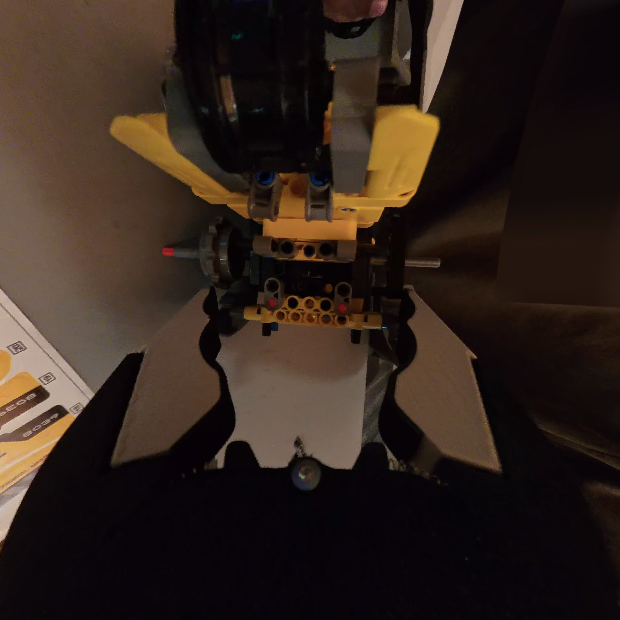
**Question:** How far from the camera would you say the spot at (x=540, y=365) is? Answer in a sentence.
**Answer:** The z-distance from the camera to the spot at (x=540, y=365) is 25.1 cm.

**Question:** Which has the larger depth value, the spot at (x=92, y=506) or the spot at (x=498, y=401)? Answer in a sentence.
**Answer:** Checking the spot at (x=92, y=506) against the spot at (x=498, y=401), the farther from the camera turns out to be the spot at (x=498, y=401).

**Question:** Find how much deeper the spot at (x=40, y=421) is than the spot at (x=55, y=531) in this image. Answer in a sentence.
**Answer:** Relative to the spot at (x=55, y=531), the spot at (x=40, y=421) is further back by 7.4 cm.

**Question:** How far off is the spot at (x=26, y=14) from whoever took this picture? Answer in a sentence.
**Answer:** The distance from the camera to the spot at (x=26, y=14) comes out to 9.7 cm.

